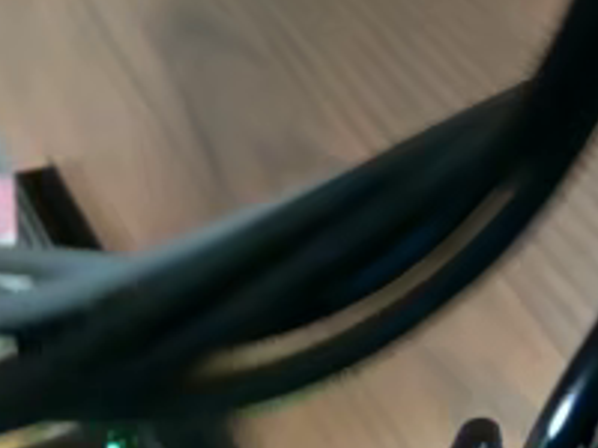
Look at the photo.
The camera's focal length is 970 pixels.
What depth does the camera see the spot at pixel (423, 392) at, in centimeters?
28.7 centimeters

Is the gap between the camera and the spot at pixel (324, 94) smaller than 20 centimeters?
nope

what is distance of the spot at pixel (315, 70) to the camera
Measure in centimeters.
30.0 centimeters

Quick one: depth of the spot at pixel (479, 386), in centimeters?
26.0 centimeters

Distance of the spot at pixel (357, 144) from the lens, in centimeters?
28.8 centimeters

What's the distance to the spot at pixel (399, 389) from the camera position, in centimeters?
30.0 centimeters

Depth reading at the spot at pixel (545, 252), in centimeters?
22.2 centimeters

